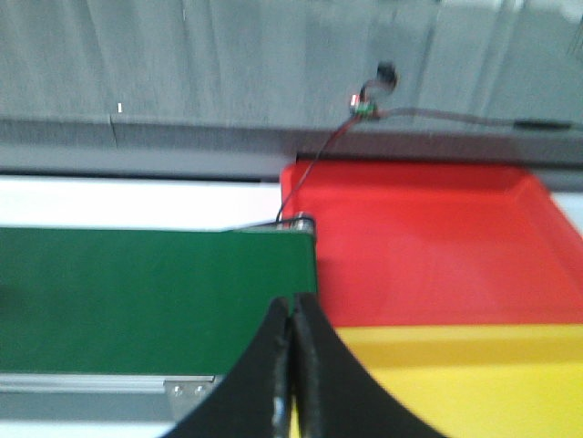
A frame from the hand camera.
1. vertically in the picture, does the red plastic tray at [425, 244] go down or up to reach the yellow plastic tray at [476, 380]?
down
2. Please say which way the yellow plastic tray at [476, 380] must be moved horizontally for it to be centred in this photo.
left
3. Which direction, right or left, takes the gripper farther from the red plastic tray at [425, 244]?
left
